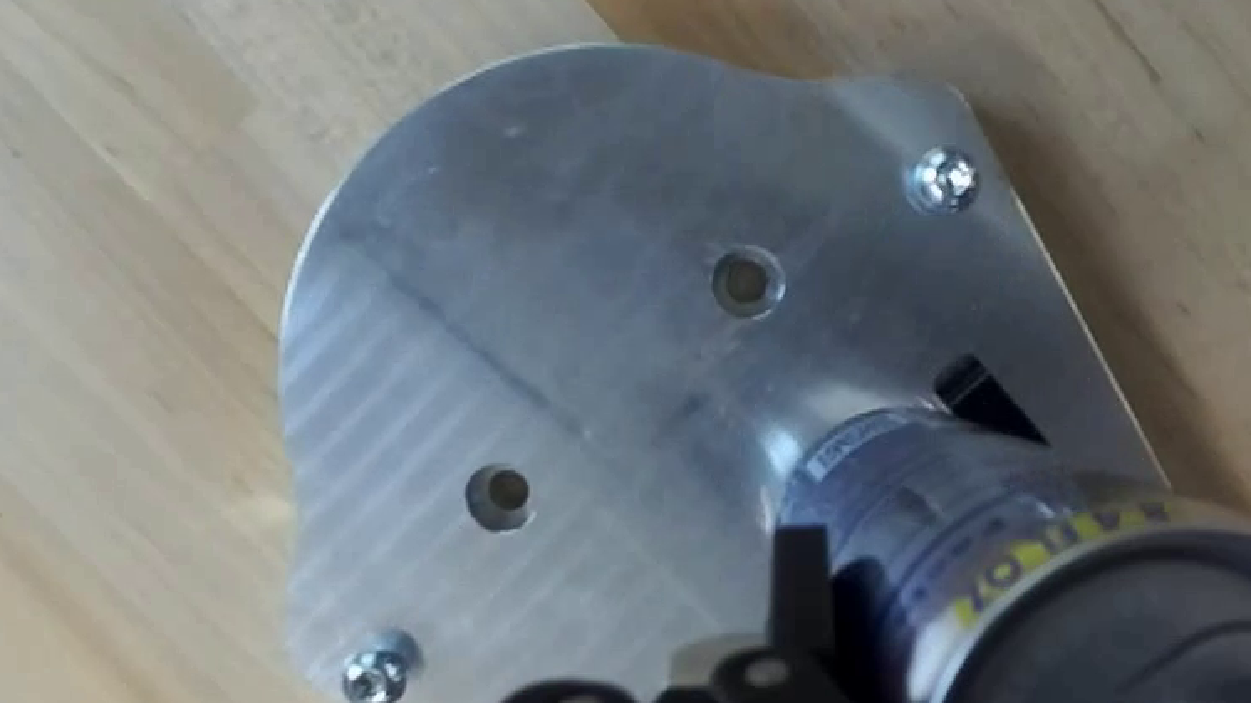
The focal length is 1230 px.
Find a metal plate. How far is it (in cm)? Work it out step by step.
Position in the image: (515, 339)
Endpoints: (298, 501), (1010, 189)
Span in pixels = √((1010 − 298)² + (501 − 189)²) = 777 px
True span ≈ 16.6 cm
Distance = focal length × true span / span in pixels = 1230 × 16.6 / 777 = 26.3 cm
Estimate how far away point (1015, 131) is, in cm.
28.1
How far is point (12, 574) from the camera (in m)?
0.282
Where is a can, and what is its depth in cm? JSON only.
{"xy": [1149, 675], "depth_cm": 13.4}
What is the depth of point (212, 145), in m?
0.273
